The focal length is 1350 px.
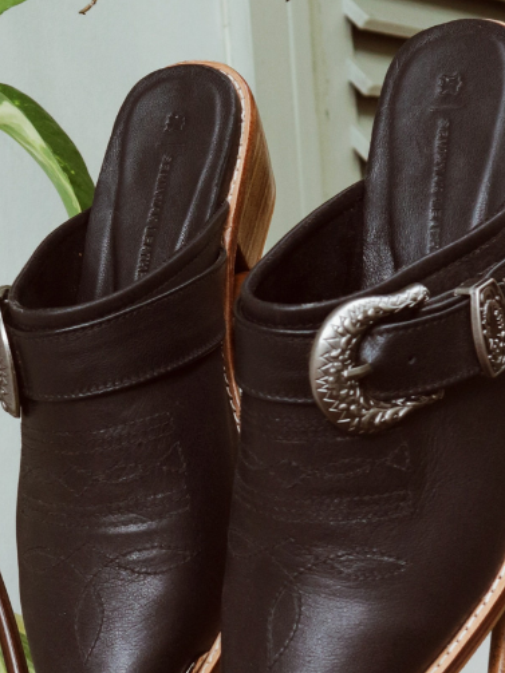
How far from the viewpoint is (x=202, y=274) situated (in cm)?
46

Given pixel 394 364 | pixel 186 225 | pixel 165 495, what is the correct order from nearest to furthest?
pixel 394 364 → pixel 165 495 → pixel 186 225

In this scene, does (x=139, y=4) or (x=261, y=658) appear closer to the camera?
(x=261, y=658)

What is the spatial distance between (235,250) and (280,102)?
576mm

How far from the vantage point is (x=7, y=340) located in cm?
46

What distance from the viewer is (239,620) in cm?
41

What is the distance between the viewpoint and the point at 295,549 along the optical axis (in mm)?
403

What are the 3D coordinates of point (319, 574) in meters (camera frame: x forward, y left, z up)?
(0.40, -0.02, -0.07)

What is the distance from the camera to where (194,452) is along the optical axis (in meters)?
0.46

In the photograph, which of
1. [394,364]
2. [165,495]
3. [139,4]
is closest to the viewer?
[394,364]

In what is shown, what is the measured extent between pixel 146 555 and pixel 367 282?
5.2 inches

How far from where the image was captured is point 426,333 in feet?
1.26

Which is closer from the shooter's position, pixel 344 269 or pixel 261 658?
pixel 261 658

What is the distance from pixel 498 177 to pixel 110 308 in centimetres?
15

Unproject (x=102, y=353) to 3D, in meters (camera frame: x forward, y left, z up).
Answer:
(0.44, 0.05, -0.01)

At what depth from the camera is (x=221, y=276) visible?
0.48 metres

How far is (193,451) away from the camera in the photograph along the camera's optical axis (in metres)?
0.46

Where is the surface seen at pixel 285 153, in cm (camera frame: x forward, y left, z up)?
(109, -3, 15)

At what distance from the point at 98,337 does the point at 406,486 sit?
0.36 feet

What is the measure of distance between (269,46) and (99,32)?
0.58 feet

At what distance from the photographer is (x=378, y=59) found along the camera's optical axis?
47.8 inches
